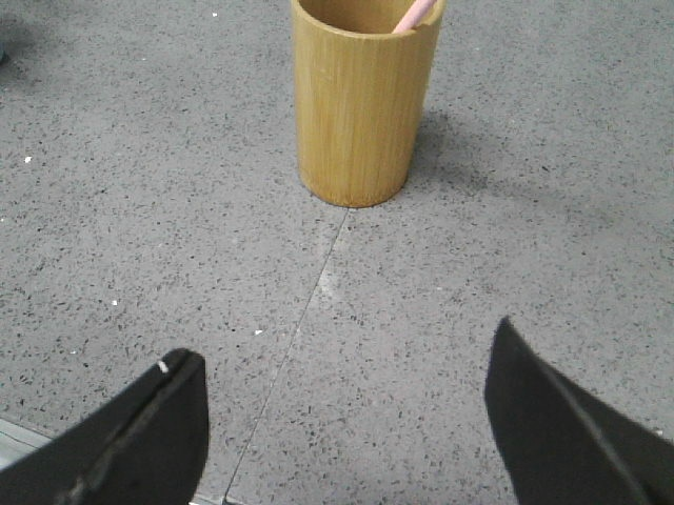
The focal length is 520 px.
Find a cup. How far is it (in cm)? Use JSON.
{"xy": [361, 74], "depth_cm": 26.8}
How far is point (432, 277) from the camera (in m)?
0.325
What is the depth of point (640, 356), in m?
0.296
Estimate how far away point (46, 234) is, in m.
0.340
